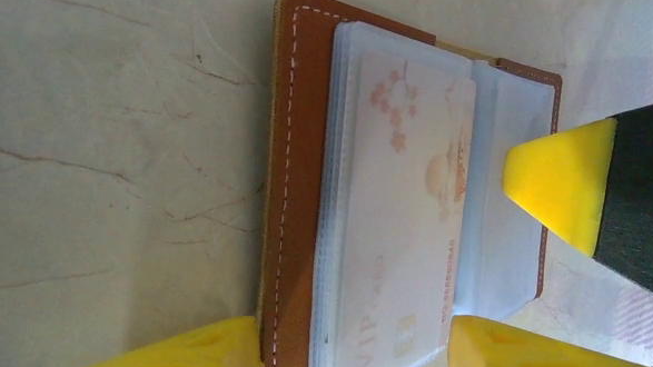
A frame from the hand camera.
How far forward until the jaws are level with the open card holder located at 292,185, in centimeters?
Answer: 1.4 centimeters
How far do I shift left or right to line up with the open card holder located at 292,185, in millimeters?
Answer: 13 millimeters left
